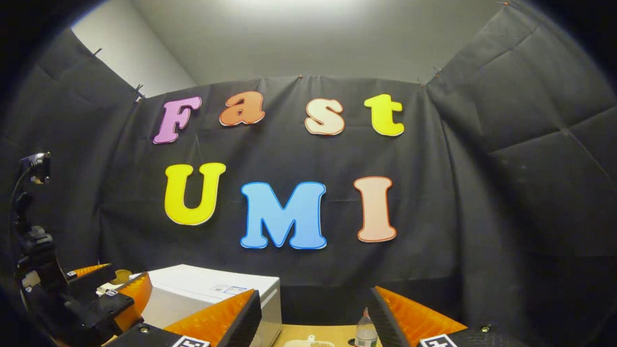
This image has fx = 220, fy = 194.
shallower of the point at (220, 67) and the point at (163, 270) - The point at (163, 270).
the point at (148, 206) distance from lens - 0.86 metres.
the point at (288, 240) to the point at (197, 303) straight line - 0.48 metres.
lens-to-point at (428, 266) distance - 0.70 metres.
